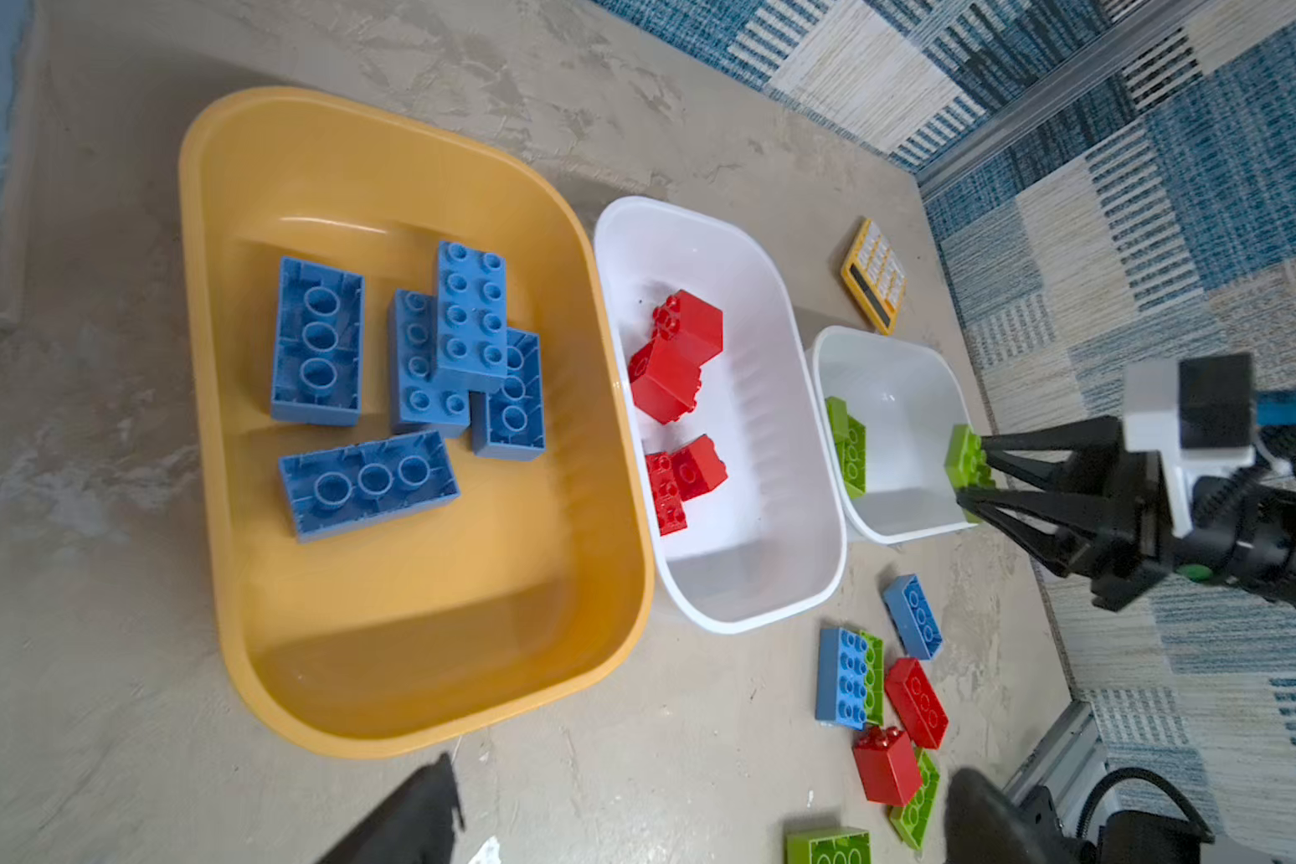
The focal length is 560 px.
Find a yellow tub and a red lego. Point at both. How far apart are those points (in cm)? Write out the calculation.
Yellow tub: pixel (424, 626), depth ≈ 26.2 cm
Red lego: pixel (909, 692), depth ≈ 46.7 cm
Offset in the image plane ≈ 31.9 cm
Depth offset = 46.7 − 26.2 = 20.5 cm
Straight-line distance = √(offset in the image plane² + depth offset²) = √(31.9² + 20.5²) = 37.9 cm
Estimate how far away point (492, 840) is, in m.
0.261
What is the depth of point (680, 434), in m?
0.394
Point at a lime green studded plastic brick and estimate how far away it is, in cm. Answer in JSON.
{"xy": [825, 856], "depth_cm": 36.4}
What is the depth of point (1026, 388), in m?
0.788
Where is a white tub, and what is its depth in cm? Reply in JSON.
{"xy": [753, 567], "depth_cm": 40.7}
